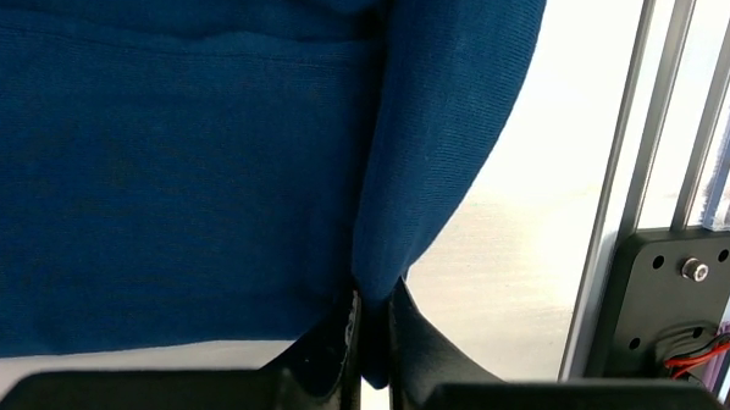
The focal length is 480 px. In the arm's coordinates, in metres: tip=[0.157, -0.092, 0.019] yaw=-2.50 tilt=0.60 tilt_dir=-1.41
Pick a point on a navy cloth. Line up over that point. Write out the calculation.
Navy cloth: pixel (238, 122)
Where the gripper would land: (360, 267)
Gap right in the image ≈ -0.035 m
Gap up in the image ≈ 0.051 m
Image right, in the arm's axes = (cos(yaw), sin(yaw)) = (cos(-2.50), sin(-2.50)) = (-0.801, -0.598)
Image up, in the arm's axes = (-sin(yaw), cos(yaw)) = (0.598, -0.801)
Move = gap right * image right + gap up * image up = -0.035 * (-0.801, -0.598) + 0.051 * (0.598, -0.801) = (0.059, -0.020) m
New position = tip + move = (0.157, -0.092) + (0.059, -0.020) = (0.216, -0.112) m
Length of the move = sqrt(0.059^2 + (-0.020)^2) = 0.062 m
Already lined up (within 0.02 m)? 0.062 >= 0.02, so no
